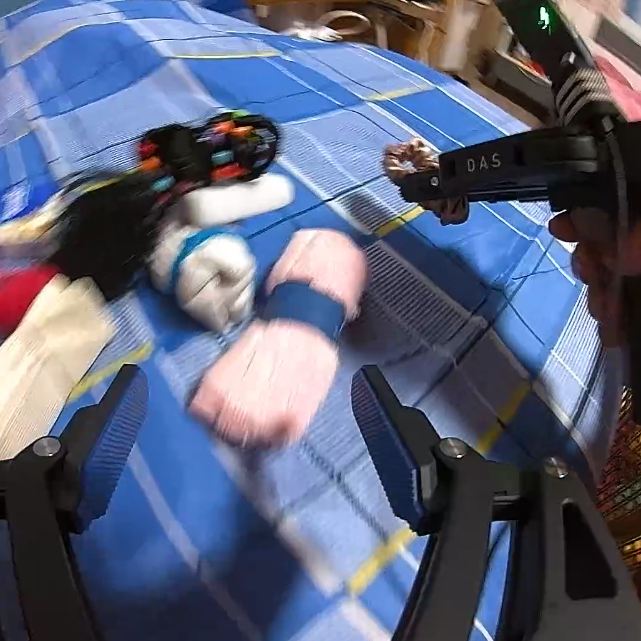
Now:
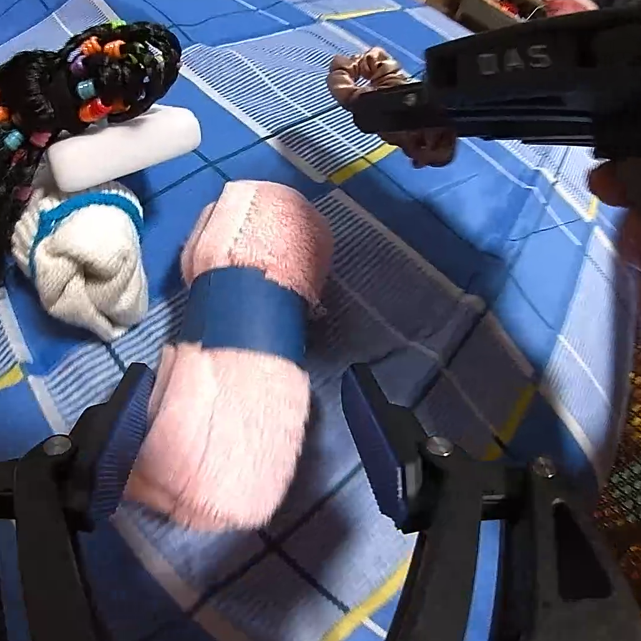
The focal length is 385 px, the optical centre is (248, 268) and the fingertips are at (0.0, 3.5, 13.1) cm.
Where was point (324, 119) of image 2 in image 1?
[371, 187]
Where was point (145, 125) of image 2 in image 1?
[258, 185]
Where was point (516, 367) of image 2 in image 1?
[514, 370]
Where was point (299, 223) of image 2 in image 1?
[346, 262]
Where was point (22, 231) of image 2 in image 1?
[164, 250]
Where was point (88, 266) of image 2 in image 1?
[223, 274]
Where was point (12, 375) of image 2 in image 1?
[142, 352]
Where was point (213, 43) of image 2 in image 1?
[283, 120]
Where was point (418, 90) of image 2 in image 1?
[438, 176]
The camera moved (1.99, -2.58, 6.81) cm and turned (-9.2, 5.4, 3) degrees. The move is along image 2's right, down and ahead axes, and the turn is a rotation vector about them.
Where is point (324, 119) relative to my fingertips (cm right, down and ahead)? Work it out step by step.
Same point in image 1: (371, 187)
Lens distortion: small
Corrected for the turn = (371, 187) rotated by (9.2, -5.4, -3) degrees = (331, 117)
Shift in x = 331 - 324 = 7 px, too small to triangulate
Depth ~ 23.4 cm
Right of the camera ~ 5.0 cm
Down from the camera ~ -9.7 cm
From the fingertips = (right, down, depth) - fingertips = (5.0, -9.7, 23.4) - (0.0, 3.5, 13.1) = (5.0, -13.2, 10.3) cm
Between the fingers? no
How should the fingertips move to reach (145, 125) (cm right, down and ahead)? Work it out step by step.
Same point in image 1: (258, 185)
Lens distortion: too large to triangulate
Depth ~ 13.1 cm
Right of the camera ~ -3.8 cm
Down from the camera ~ -5.3 cm
From the fingertips = (right, down, depth) - fingertips = (-3.8, -5.3, 13.1) - (0.0, 3.5, 13.1) = (-3.8, -8.8, 0.0) cm
Between the fingers? no
